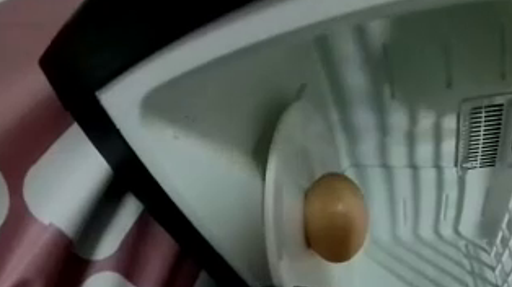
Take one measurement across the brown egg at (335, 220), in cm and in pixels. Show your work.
Physical span: about 5.3 cm
Endpoints: (335, 173), (335, 263)
Span in pixels = 263 - 173 = 90 px
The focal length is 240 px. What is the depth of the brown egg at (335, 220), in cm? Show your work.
Distance = focal length * physical span / span in pixels = 240 * 5.3 / 90 = 14.1 cm
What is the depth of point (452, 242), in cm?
33.2
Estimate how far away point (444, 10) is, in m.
0.171
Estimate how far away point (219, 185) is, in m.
0.097
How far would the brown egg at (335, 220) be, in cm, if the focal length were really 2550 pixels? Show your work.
Distance = focal length * physical span / span in pixels = 2550 * 5.3 / 90 = 150.2 cm
